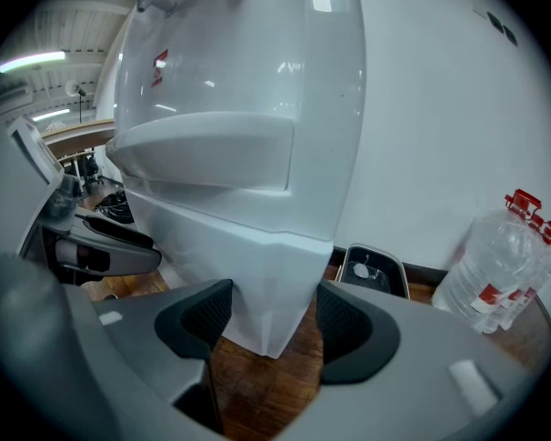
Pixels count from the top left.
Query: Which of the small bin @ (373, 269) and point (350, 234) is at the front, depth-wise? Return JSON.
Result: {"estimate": "small bin @ (373, 269)"}
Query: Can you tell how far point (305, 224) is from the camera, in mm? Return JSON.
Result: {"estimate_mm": 64}
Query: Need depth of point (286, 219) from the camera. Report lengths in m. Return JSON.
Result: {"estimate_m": 0.066}
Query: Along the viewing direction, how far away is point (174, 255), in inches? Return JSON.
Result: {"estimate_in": 4.7}
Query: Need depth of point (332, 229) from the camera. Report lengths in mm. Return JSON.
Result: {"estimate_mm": 62}
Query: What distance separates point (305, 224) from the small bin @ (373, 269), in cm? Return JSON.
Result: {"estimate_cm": 40.1}
